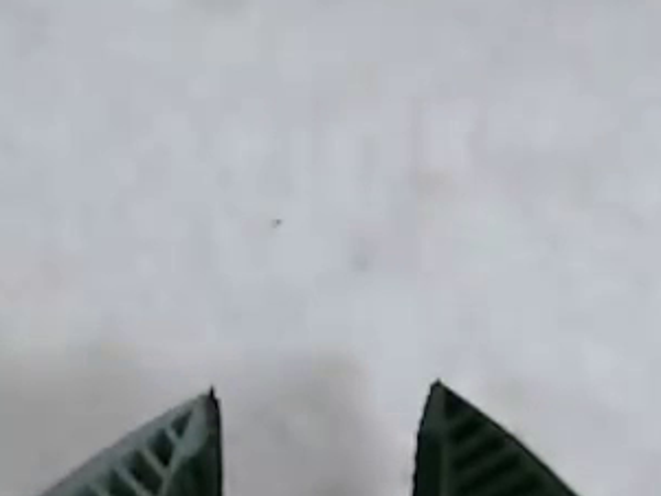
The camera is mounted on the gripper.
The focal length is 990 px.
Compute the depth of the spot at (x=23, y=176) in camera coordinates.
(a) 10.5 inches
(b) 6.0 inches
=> b
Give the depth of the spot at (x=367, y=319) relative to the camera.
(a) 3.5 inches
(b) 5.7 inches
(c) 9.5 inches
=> b
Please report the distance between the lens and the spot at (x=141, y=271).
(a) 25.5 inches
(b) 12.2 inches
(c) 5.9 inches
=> c
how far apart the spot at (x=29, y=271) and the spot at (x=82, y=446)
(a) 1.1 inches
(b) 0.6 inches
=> a
